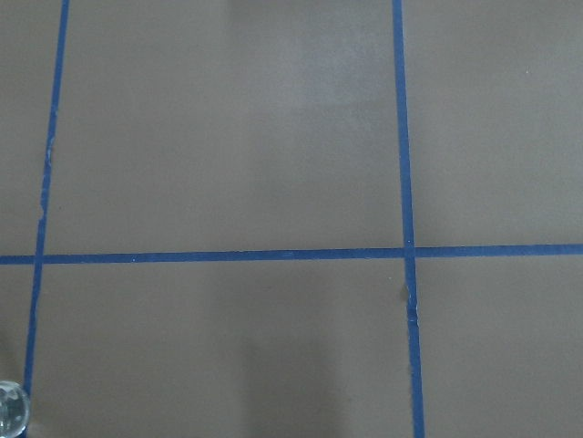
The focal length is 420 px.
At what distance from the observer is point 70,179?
48.1 centimetres

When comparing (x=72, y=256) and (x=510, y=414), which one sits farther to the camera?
(x=72, y=256)

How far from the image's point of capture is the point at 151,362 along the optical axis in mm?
434

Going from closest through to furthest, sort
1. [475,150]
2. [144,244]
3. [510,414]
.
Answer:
[510,414], [475,150], [144,244]

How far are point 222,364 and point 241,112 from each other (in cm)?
26.7

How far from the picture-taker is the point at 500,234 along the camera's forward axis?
0.409 m

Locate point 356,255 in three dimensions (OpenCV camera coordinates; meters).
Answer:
(0.064, 0.038, 0.424)

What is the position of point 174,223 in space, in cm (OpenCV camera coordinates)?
(-12.8, 0.6, 45.5)

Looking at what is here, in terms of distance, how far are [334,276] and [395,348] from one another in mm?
89

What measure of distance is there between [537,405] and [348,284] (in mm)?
201

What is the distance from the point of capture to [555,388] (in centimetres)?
38.2

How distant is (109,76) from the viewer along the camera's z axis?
0.495 m

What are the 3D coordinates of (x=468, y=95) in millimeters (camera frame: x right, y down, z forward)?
(182, -126, 435)

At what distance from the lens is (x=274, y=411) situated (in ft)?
1.348

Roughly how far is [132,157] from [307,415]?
1.085ft

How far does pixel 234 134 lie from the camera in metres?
0.463

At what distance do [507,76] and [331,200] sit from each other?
22.2 cm

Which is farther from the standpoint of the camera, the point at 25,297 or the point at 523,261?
the point at 25,297

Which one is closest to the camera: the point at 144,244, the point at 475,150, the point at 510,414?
the point at 510,414

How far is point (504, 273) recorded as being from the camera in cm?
40.3

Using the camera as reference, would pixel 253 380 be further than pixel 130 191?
No

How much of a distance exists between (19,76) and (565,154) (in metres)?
0.620

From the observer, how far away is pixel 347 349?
16.18 inches
